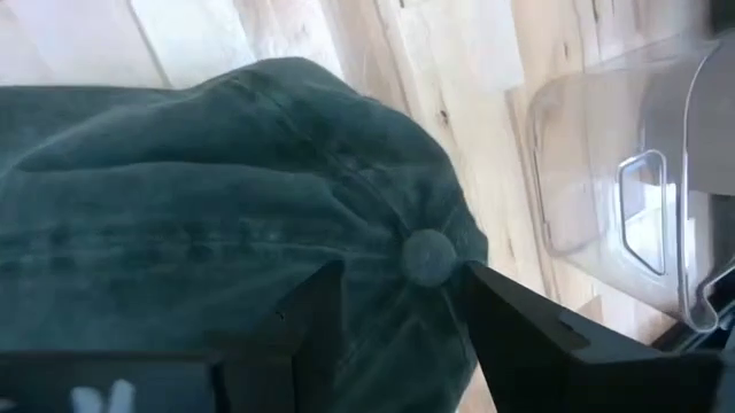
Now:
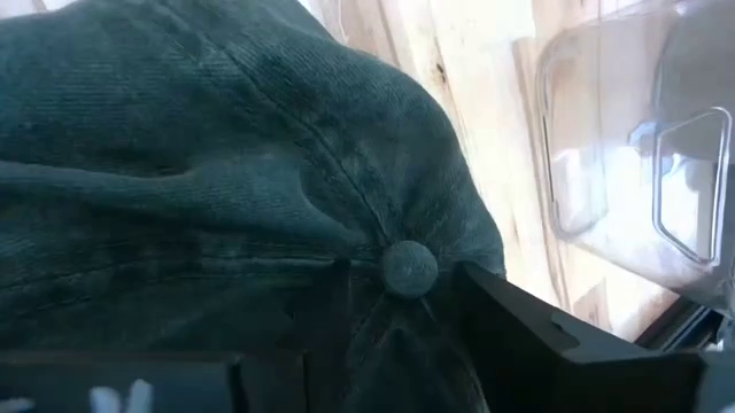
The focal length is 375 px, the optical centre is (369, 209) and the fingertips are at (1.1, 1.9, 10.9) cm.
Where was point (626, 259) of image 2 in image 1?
[614, 279]
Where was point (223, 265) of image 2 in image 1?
[268, 249]
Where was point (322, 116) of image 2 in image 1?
[342, 146]
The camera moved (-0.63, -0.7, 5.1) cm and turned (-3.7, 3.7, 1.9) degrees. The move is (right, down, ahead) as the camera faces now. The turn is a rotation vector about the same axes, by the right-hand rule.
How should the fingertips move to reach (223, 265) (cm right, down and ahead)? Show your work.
Match in image 1: (268, 249)
Lens distortion: small
Corrected for the turn = (268, 249) rotated by (3.7, -3.7, -1.9) degrees = (243, 229)
Parallax in y = 229 - 265 = -36 px
Pixels from centre = 229 - 209 = 20 px
Depth = (focal length × move down - pixels from centre × move ahead) / parallax = (375 × (-0.7) - 20 × 5.1) / (-36) = (-262.5 - 102) / (-36) = -364.5 / (-36) = 10.1 cm
Right of the camera = (x - centre x) × depth / focal length = (223 - 369) × 10.1 / 375 = -3.9 cm
Down from the camera = (y - centre y) × depth / focal length = (265 - 209) × 10.1 / 375 = 1.5 cm
From the fingertips = (right, down, depth) - fingertips = (-3.9, 1.5, 10.1) - (1.1, 1.9, 10.9) = (-5.0, -0.4, -0.8) cm
Would closing now pinch that exact spot? no
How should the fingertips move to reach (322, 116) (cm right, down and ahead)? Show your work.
Match in image 1: (342, 146)
Lens distortion: small
Corrected for the turn = (342, 146) rotated by (3.7, -3.7, -1.9) degrees = (314, 122)
Parallax in x = 314 - 322 = -8 px, too small to triangulate
Depth ≈ 10.1 cm
Right of the camera = (x - centre x) × depth / focal length = (322 - 369) × 10.1 / 375 = -1.3 cm
Down from the camera = (y - centre y) × depth / focal length = (116 - 209) × 10.1 / 375 = -2.5 cm
From the fingertips = (right, down, depth) - fingertips = (-1.3, -2.5, 10.1) - (1.1, 1.9, 10.9) = (-2.4, -4.4, -0.8) cm
Would closing now pinch that exact spot? no
